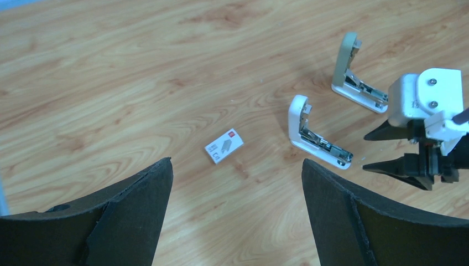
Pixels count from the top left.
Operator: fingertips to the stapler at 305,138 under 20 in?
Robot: yep
